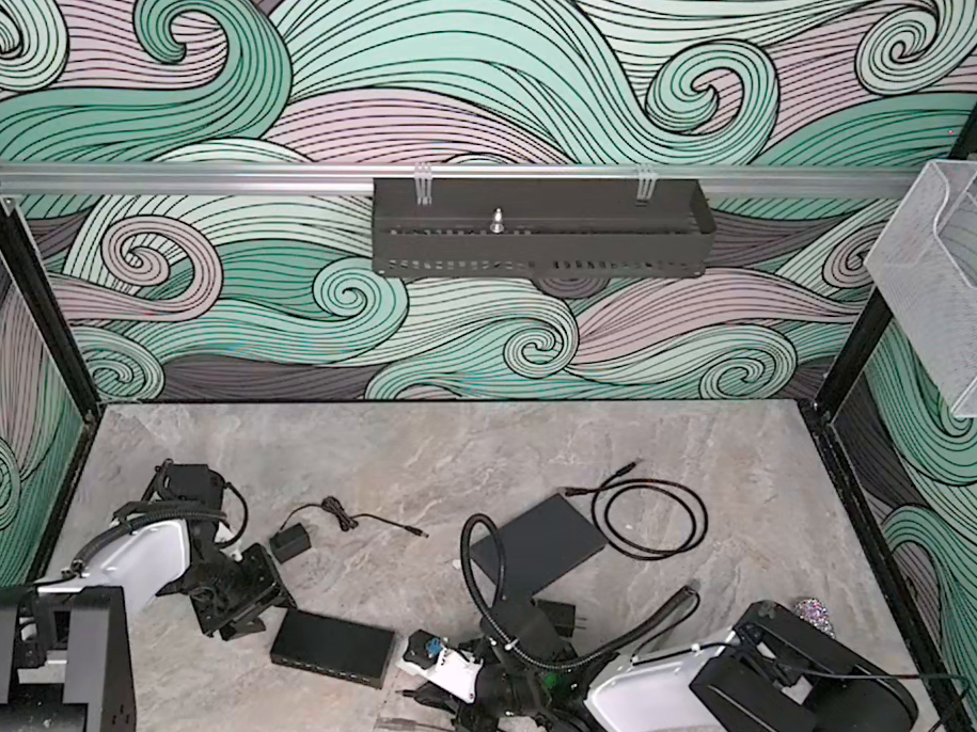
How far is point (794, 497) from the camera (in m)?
1.138
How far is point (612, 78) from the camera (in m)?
0.908
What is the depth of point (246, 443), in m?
1.205
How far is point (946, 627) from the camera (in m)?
1.022
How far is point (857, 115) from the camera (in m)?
0.946
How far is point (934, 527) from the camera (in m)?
1.043
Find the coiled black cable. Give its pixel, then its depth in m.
(603, 494), 1.132 m
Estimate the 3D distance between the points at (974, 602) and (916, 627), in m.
0.094
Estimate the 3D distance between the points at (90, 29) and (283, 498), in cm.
61.6
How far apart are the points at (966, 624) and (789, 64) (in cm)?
71.7
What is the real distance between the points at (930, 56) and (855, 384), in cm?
48.8
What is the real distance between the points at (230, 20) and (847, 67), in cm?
70.5
